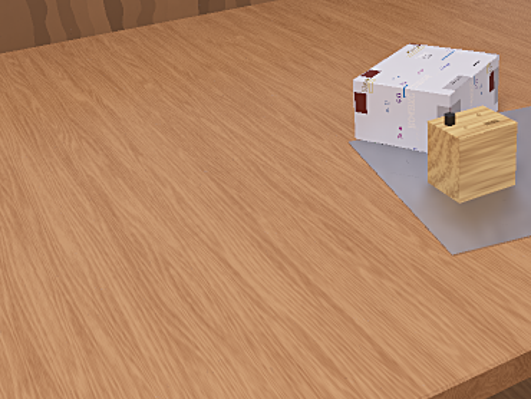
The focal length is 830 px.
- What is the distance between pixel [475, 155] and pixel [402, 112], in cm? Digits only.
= 13.3
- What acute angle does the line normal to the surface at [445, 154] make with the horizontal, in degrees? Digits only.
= 0
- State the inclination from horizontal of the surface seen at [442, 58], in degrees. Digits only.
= 0
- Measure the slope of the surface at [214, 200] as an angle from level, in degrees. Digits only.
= 0
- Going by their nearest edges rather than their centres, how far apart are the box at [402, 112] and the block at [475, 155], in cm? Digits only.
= 3.4
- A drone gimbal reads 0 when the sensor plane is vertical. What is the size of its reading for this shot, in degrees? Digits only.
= 28
